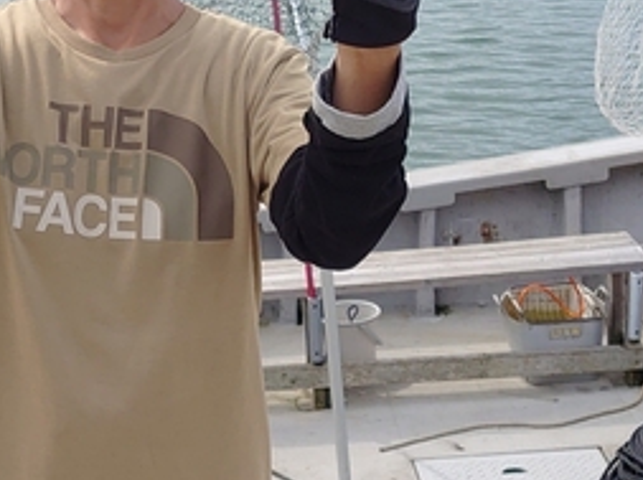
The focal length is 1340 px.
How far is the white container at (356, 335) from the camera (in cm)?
605.1
